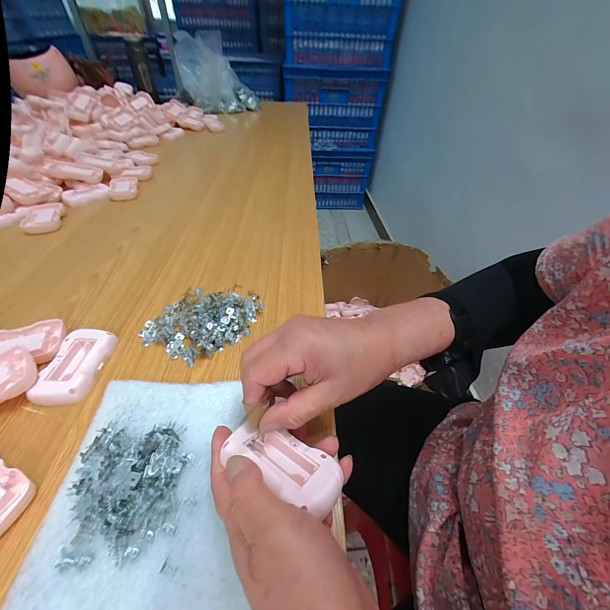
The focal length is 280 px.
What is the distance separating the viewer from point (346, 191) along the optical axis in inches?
80.31

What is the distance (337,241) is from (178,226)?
1.492 m

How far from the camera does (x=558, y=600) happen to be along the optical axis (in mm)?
167

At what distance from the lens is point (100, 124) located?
848 mm

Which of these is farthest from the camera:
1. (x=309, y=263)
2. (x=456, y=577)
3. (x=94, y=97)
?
(x=94, y=97)

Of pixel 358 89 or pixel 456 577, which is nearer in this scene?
pixel 456 577

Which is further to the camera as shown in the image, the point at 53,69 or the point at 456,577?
the point at 53,69

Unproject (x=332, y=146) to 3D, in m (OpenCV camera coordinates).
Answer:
(0.170, -0.971, 1.710)

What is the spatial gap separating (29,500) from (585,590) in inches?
14.97

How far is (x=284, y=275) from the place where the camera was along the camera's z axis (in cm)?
43.7

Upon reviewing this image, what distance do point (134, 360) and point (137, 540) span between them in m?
0.176

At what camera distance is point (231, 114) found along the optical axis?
3.828 ft

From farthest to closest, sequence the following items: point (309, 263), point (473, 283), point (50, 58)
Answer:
point (50, 58) → point (309, 263) → point (473, 283)

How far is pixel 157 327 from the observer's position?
34.2 cm

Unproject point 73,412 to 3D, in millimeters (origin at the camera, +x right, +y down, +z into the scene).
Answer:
(-227, 105, 274)

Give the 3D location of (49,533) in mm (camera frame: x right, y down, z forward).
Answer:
(-186, 166, 203)

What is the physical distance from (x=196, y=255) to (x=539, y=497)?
19.35 inches

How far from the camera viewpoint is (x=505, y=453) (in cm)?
21.4

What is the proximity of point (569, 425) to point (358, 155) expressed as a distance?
1.892m

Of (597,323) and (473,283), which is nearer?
(597,323)

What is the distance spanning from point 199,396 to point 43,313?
0.865ft

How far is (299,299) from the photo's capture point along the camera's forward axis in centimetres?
40.2

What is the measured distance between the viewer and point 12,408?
0.904 ft
